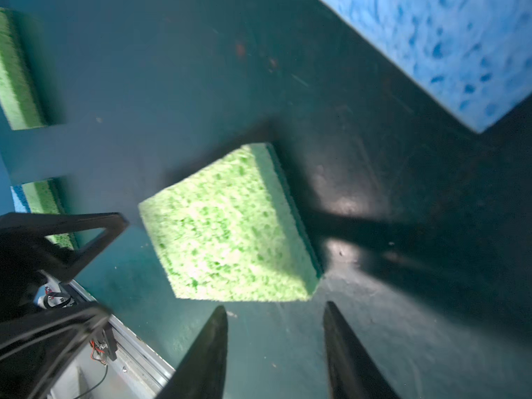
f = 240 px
- Does the hand's line of travel pass the green sponge near (220, 222) at a distance of 0.017 meters or less? Yes or no?
- no
- Measured only along the gripper's pointing direction, how far away from the fingertips is the green sponge near (220, 222)? Tell me briefly.
- About 0.039 meters.
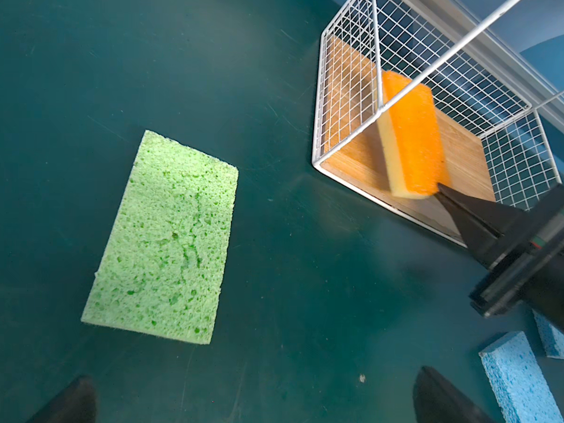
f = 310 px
- Measured only along the gripper's pointing direction, how far away from the fingertips is the orange sponge near (407, 124)? Tell me briefly.
- About 0.234 meters.
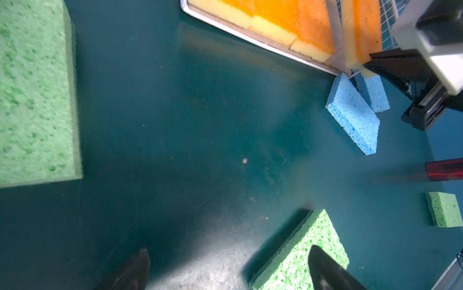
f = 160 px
- Measured only along the gripper's pointing direction, how far away from the fingertips is the green sponge near (39, 131)? Tell me briefly.
- About 0.029 meters.
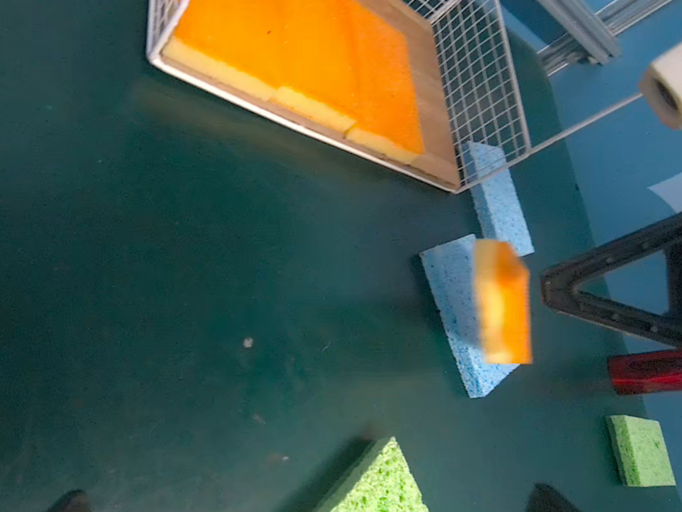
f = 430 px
- Measured only along the gripper's pointing direction, how far away from the fingertips is the blue sponge near (447, 260)? Tell me briefly.
- About 0.255 meters.
